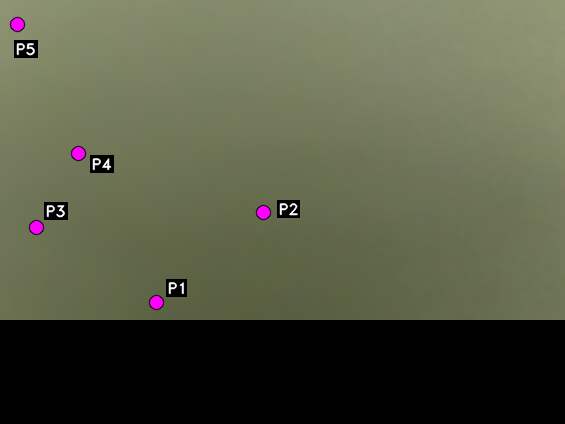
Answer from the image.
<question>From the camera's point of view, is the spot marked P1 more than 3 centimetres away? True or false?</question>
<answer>True.</answer>
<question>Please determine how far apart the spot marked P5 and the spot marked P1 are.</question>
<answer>The Euclidean distance from the spot marked P5 to the spot marked P1 measures 3 centimetres.</answer>
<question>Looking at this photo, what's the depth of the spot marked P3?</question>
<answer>The range from the camera to the spot marked P3 is 6 centimetres.</answer>
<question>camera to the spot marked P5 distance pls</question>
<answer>The camera is separated from the spot marked P5 by 6 centimetres.</answer>
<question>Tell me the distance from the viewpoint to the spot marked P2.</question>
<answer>The spot marked P2 appears at a camera distance of 6 centimetres.</answer>
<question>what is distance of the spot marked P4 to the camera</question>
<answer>In camera coordinates, the spot marked P4 has a depth of 6 centimetres.</answer>
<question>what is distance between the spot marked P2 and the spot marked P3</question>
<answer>The spot marked P2 and the spot marked P3 are 2 centimetres apart.</answer>
